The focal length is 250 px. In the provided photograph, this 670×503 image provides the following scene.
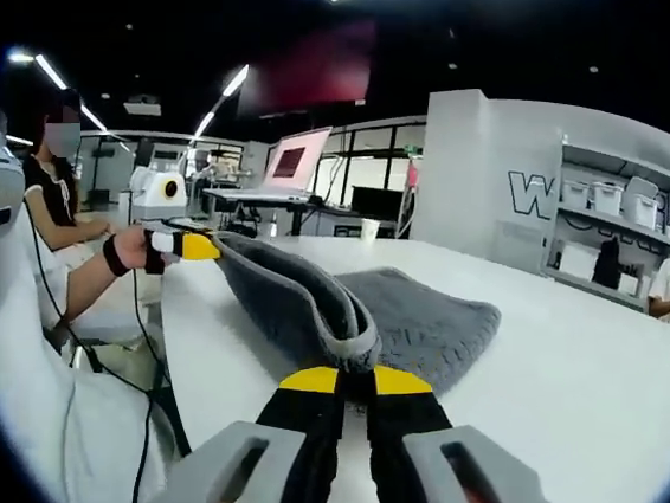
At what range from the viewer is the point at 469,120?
229.8 centimetres

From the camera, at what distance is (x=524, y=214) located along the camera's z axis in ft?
6.89

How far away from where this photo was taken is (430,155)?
2720 millimetres

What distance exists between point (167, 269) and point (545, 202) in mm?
2982

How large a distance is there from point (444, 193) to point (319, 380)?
292.9cm

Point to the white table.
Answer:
[573,371]

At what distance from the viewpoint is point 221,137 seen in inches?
221.33

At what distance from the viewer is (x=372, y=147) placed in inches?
167.47

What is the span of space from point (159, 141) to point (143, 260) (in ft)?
22.32

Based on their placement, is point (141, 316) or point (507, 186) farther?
point (507, 186)

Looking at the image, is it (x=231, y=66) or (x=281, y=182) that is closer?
(x=281, y=182)

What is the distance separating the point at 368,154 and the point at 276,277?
456.8cm

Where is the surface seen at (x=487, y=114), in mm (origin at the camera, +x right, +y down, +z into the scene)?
(1769, -1645, 2227)

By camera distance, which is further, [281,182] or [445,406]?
[281,182]

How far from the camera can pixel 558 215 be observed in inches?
69.74

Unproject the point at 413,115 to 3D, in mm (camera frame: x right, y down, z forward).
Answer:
(1256, -2243, 3518)

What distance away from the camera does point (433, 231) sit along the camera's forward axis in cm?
275.5

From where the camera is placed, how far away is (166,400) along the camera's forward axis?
0.863 ft
